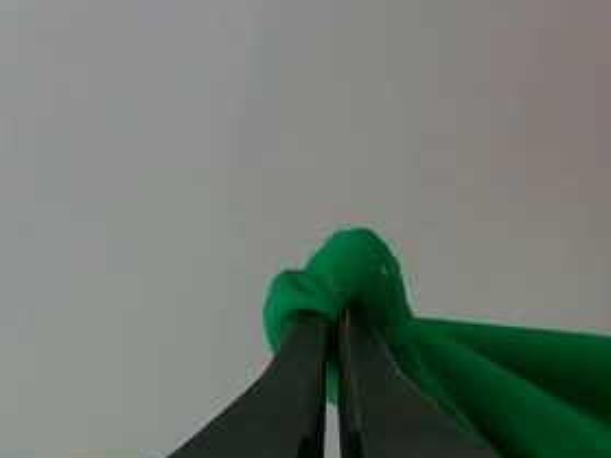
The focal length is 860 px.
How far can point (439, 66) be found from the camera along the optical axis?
53.4cm

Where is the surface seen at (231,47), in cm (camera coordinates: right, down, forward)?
(-4.3, -10.6, 50.2)

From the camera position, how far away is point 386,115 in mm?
533

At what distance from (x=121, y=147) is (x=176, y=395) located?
0.157m

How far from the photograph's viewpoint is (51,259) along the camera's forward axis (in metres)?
0.505

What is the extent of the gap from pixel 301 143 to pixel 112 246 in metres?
0.127

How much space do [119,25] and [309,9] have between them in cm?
11.0

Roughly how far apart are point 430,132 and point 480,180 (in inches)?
1.91

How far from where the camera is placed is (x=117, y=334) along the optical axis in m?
0.524

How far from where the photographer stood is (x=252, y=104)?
51.2 centimetres

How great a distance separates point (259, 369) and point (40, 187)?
0.571ft

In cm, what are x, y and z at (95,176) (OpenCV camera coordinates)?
(-12.0, -3.0, 50.1)

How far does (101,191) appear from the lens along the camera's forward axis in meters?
0.503

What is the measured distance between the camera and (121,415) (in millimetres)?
535

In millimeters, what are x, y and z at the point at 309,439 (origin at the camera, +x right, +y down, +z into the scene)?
(1, 21, 88)

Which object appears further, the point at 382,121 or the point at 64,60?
the point at 382,121

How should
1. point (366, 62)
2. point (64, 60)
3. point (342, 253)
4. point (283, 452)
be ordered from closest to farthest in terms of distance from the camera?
1. point (283, 452)
2. point (342, 253)
3. point (64, 60)
4. point (366, 62)

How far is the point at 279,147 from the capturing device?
1.712 feet

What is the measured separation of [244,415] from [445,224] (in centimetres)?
47.5

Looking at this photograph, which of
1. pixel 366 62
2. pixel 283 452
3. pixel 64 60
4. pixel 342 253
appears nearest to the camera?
pixel 283 452

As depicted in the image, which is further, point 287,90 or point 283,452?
point 287,90

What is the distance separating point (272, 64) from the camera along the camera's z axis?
510 mm
